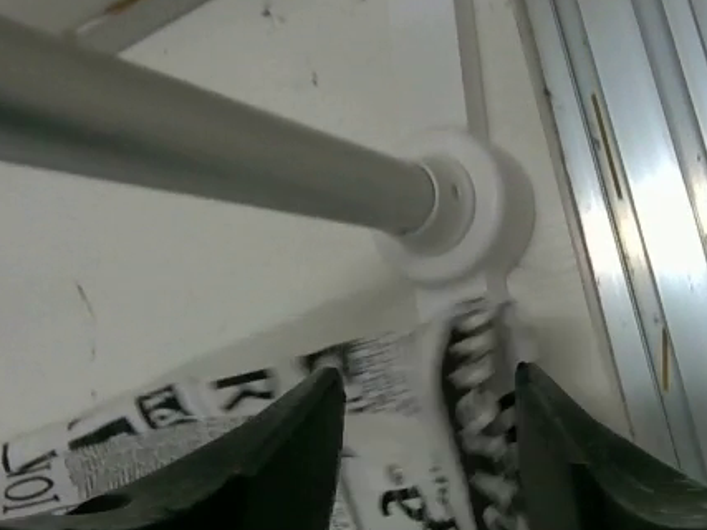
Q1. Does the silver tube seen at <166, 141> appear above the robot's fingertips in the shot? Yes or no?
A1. yes

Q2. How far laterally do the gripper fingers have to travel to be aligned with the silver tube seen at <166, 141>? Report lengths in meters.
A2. left 0.049 meters

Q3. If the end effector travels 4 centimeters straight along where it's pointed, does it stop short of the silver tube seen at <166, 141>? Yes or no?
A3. no

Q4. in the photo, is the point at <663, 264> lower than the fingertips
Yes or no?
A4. no

